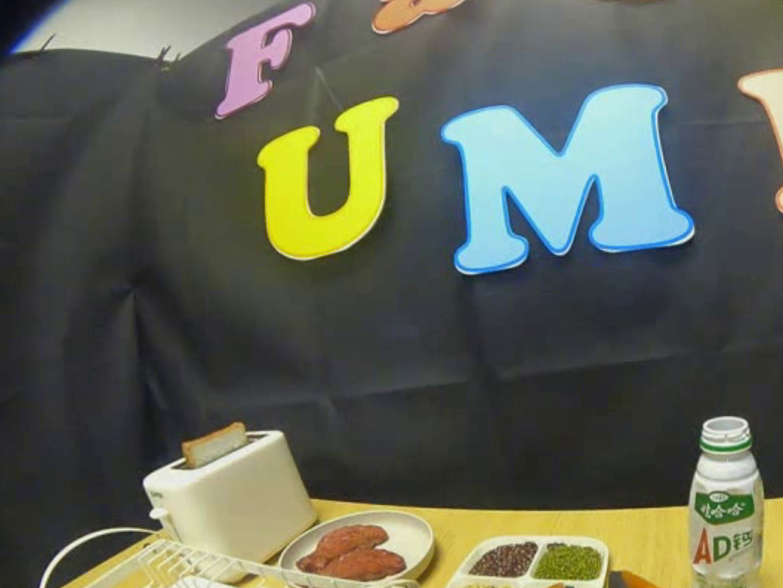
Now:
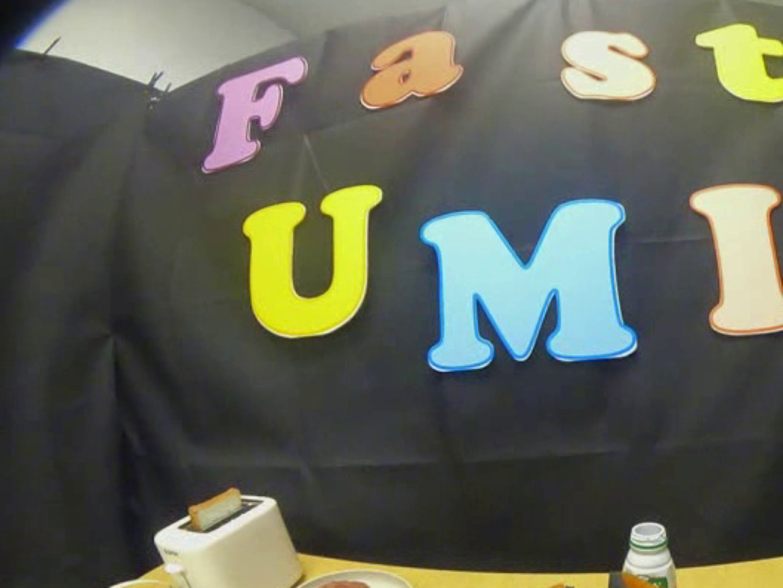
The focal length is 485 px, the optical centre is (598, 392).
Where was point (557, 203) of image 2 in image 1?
[590, 90]
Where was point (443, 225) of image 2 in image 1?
[465, 122]
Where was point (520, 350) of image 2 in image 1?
[558, 243]
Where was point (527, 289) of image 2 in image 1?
[563, 177]
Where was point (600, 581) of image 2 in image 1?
[662, 515]
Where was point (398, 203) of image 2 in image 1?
[417, 109]
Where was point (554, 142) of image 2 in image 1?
[580, 39]
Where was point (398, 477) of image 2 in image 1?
[427, 403]
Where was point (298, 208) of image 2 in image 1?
[312, 131]
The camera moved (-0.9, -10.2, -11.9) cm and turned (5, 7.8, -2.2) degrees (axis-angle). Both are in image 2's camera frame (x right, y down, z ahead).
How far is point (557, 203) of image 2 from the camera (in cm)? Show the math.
Same point in image 1: (590, 90)
Lens distortion: too large to triangulate
Depth by eye: about 73.4 cm
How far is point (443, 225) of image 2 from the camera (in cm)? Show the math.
Same point in image 1: (465, 122)
Lens distortion: too large to triangulate
Depth by eye: about 72.6 cm
